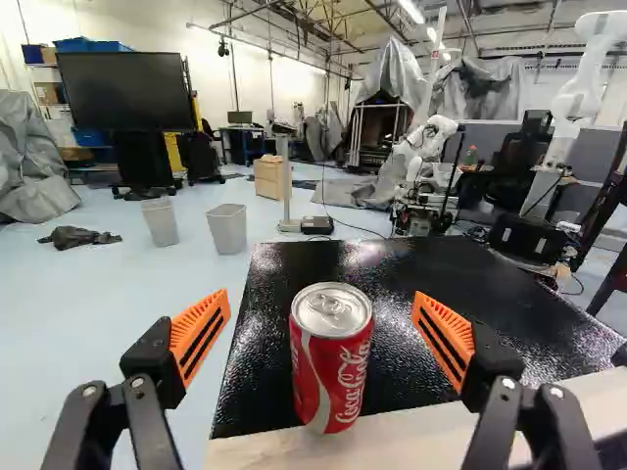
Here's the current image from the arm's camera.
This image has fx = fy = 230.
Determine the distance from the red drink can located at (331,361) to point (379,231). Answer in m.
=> 2.61
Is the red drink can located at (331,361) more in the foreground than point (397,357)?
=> yes
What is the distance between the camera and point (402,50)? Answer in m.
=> 4.32
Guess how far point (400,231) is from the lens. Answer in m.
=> 2.43
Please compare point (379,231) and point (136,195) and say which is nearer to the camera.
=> point (379,231)
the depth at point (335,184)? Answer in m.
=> 4.43
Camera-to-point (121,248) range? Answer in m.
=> 2.12
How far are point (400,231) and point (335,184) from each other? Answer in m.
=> 2.31
